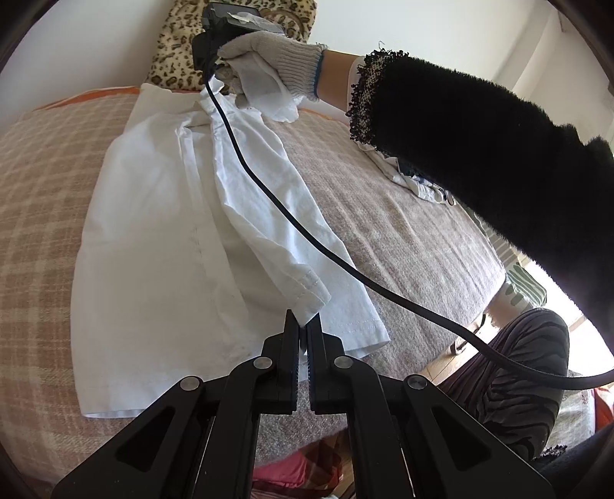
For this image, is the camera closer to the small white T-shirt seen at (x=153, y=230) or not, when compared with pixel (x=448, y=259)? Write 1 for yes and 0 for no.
1

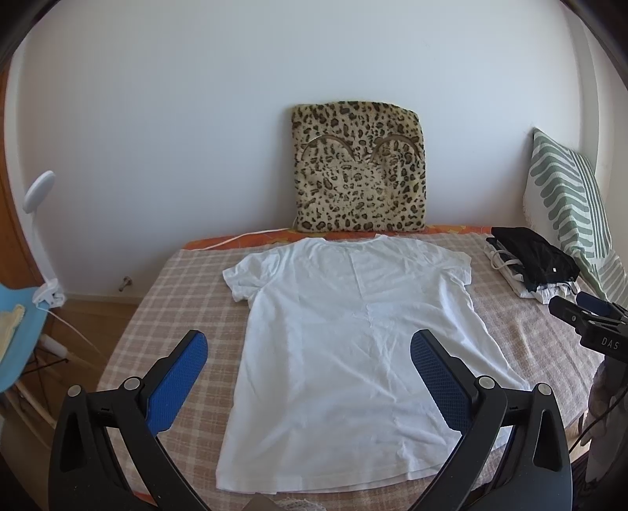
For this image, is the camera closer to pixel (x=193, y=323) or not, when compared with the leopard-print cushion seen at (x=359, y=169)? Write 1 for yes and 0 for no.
1

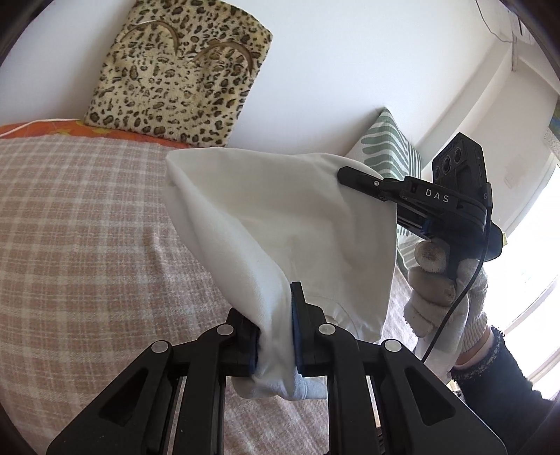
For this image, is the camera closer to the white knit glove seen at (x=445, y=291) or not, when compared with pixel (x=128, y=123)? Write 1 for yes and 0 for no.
1

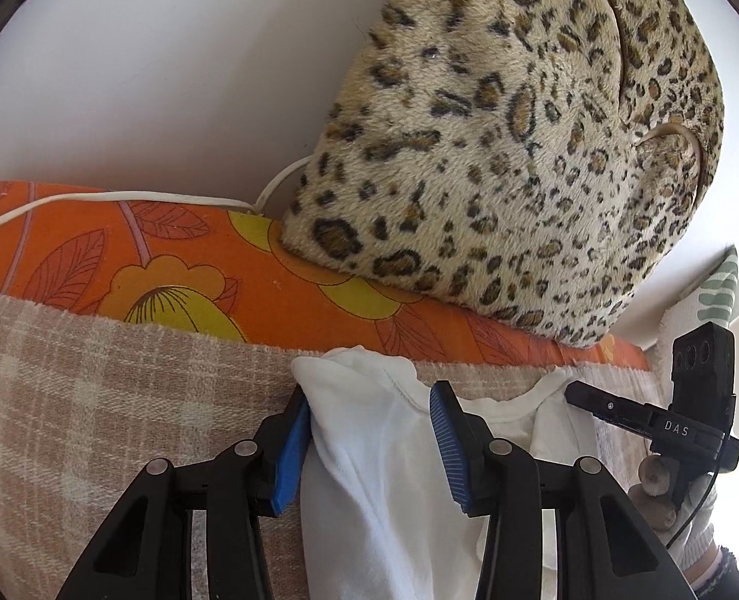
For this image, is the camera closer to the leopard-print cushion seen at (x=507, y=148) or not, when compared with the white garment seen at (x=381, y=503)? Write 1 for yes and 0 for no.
0

